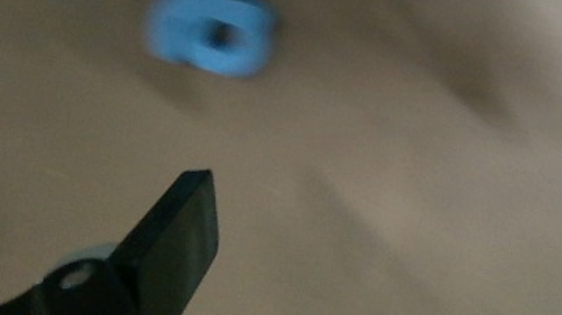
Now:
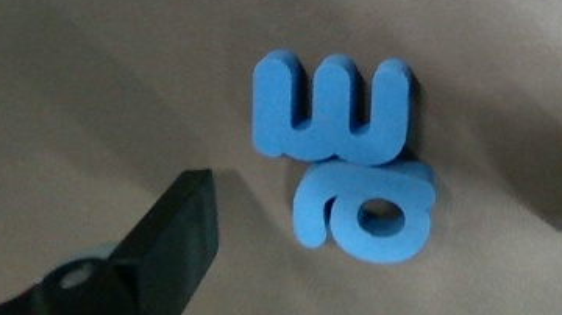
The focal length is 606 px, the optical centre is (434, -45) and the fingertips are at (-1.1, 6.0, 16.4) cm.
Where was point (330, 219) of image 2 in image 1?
[177, 34]
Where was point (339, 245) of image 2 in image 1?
[186, 55]
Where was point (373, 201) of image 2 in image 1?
[217, 24]
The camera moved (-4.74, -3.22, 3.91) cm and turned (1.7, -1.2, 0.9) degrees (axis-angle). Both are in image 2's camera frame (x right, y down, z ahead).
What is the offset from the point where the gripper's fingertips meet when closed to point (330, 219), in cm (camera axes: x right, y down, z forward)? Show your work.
Match in image 1: (177, 34)
Lens distortion: small
With the camera's turn undone = (177, 34) rotated by (-1.7, 1.2, -0.9) degrees = (192, 56)
Shift in y = 56 − 219 = -163 px
Pixels from centre = 56 − (-45) = 101 px
Depth = (focal length × move down − pixels from centre × move ahead) ÷ shift = (606 × (-3.22) − 101 × 3.91) ÷ (-163) = (-1951.32 − 394.91) ÷ (-163) = -2346.23 ÷ (-163) = 14.4 cm
Right of the camera = (x − centre x) × depth ÷ focal length = (330 − 434) × 14.4 ÷ 606 = -2.5 cm
Down from the camera = (y − centre y) × depth ÷ focal length = (219 − (-45)) × 14.4 ÷ 606 = 6.3 cm
From the fingertips = (right, down, depth) − fingertips = (-2.5, 6.3, 14.4) − (-1.1, 6.0, 16.4) = (-1.4, 0.3, -2.0) cm
Is that point where the fingertips would close? yes
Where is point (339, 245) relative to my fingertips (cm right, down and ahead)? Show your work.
Match in image 1: (186, 55)
Lens distortion: small
With the camera's turn undone = (186, 55) rotated by (-1.7, 1.2, -0.9) degrees = (201, 76)
Shift in y = 76 − 245 = -169 px
Pixels from centre = 76 − (-45) = 121 px
Depth = (focal length × move down − pixels from centre × move ahead) ÷ shift = (606 × (-3.22) − 121 × 3.91) ÷ (-169) = (-1951.32 − 473.11) ÷ (-169) = -2424.43 ÷ (-169) = 14.3 cm
Right of the camera = (x − centre x) × depth ÷ focal length = (339 − 434) × 14.3 ÷ 606 = -2.2 cm
Down from the camera = (y − centre y) × depth ÷ focal length = (245 − (-45)) × 14.3 ÷ 606 = 6.8 cm
From the fingertips = (right, down, depth) − fingertips = (-2.2, 6.8, 14.3) − (-1.1, 6.0, 16.4) = (-1.1, 0.8, -2.1) cm
Is that point where the fingertips would close? yes
